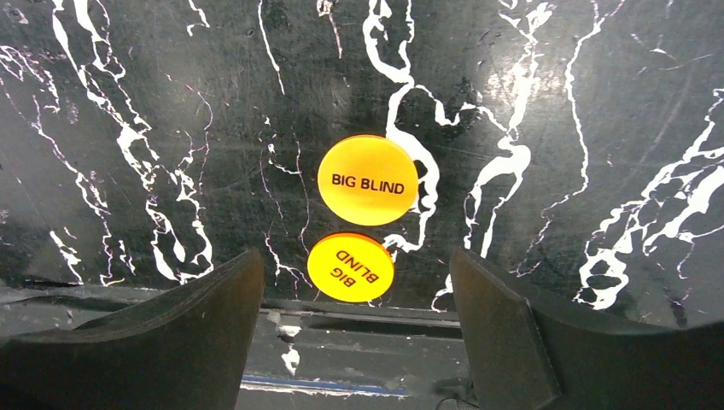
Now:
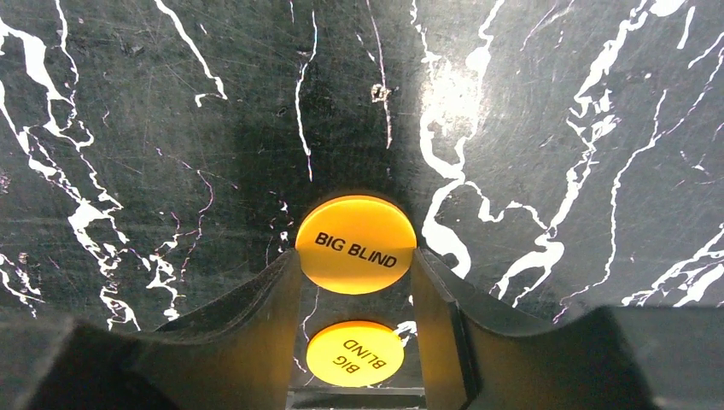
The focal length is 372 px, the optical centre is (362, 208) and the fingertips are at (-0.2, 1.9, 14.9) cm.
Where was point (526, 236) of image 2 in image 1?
[488, 139]
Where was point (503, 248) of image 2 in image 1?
[467, 154]
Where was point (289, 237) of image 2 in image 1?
[275, 148]
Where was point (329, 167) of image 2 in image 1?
[295, 81]
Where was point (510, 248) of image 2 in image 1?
[475, 154]
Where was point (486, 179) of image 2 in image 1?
[434, 81]
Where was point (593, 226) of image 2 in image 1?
[556, 126]
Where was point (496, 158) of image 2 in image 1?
[439, 59]
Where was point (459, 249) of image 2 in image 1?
[425, 156]
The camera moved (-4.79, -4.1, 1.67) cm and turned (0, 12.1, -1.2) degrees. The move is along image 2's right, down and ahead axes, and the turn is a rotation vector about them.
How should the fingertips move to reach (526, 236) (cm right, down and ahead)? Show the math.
In image 1: (488, 139)
Lens distortion: small
With the camera's turn undone = (488, 139) rotated by (0, -12.1, 1.2) degrees = (406, 144)
Parallax in x = 406 - 526 = -120 px
Pixels from centre = 406 - 362 = 44 px
Depth = (focal length * move right - pixels from centre * move ahead) / parallax = (372 * (-4.79) - 44 * 1.67) / (-120) = (-1781.88 - 73.48) / (-120) = -1855.36 / (-120) = 15.5 cm
Right of the camera = (x - centre x) * depth / focal length = (526 - 362) * 15.5 / 372 = 6.8 cm
Down from the camera = (y - centre y) * depth / focal length = (236 - 208) * 15.5 / 372 = 1.2 cm
From the fingertips = (right, down, depth) - fingertips = (6.8, 1.2, 15.5) - (-0.2, 1.9, 14.9) = (7.0, -0.7, 0.6) cm
Would the fingertips close on that exact spot? no
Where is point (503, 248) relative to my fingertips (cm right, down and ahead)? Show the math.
In image 1: (467, 154)
Lens distortion: small
With the camera's turn undone = (467, 154) rotated by (0, -12.1, 1.2) degrees = (387, 157)
Parallax in x = 387 - 503 = -116 px
Pixels from centre = 387 - 362 = 25 px
Depth = (focal length * move right - pixels from centre * move ahead) / parallax = (372 * (-4.79) - 25 * 1.67) / (-116) = (-1781.88 - 41.75) / (-116) = -1823.63 / (-116) = 15.7 cm
Right of the camera = (x - centre x) * depth / focal length = (503 - 362) * 15.7 / 372 = 6.0 cm
Down from the camera = (y - centre y) * depth / focal length = (248 - 208) * 15.7 / 372 = 1.7 cm
From the fingertips = (right, down, depth) - fingertips = (6.0, 1.7, 15.7) - (-0.2, 1.9, 14.9) = (6.2, -0.2, 0.8) cm
Would the fingertips close on that exact spot? no
